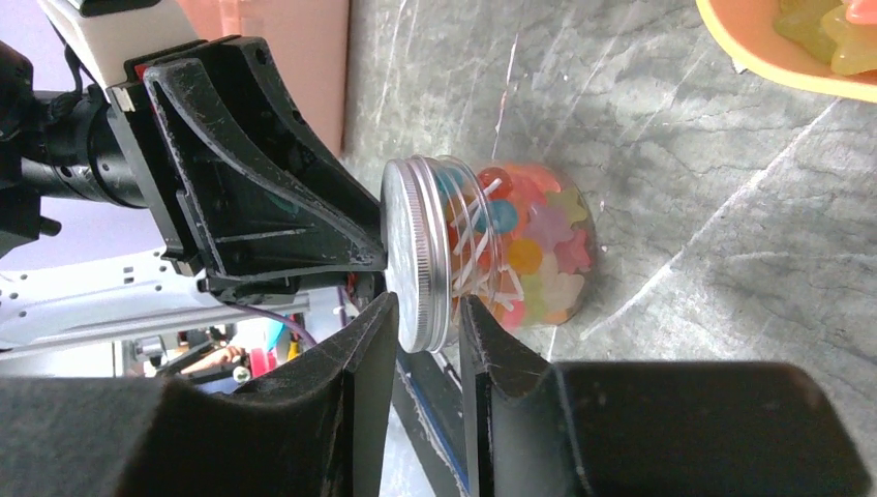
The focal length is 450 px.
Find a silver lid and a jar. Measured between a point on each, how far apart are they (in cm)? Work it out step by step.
Silver lid: at (412, 216), depth ≈ 16.0 cm
Jar: at (488, 227), depth ≈ 16.7 cm
Difference in the image plane ≈ 2.8 cm
Depth difference = 16.7 - 16.0 = 0.7 cm
Distance = √(difference in the image plane² + depth difference²) = √(2.8² + 0.7²) = 2.9 cm
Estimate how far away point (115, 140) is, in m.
0.204
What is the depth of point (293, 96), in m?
0.458
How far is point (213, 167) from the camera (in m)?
0.196
